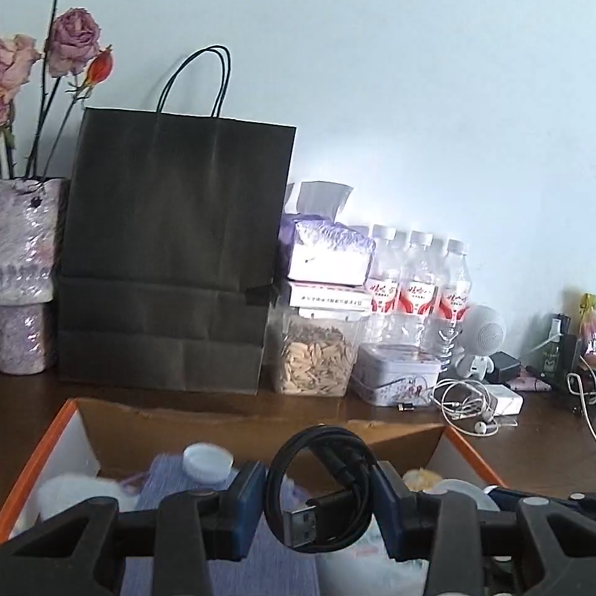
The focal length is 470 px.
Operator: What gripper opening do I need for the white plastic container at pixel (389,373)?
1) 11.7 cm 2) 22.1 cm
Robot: 1
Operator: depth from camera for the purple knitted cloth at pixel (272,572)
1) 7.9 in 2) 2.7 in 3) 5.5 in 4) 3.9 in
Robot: 1
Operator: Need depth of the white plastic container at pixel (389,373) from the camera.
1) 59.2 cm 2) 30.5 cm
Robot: 1
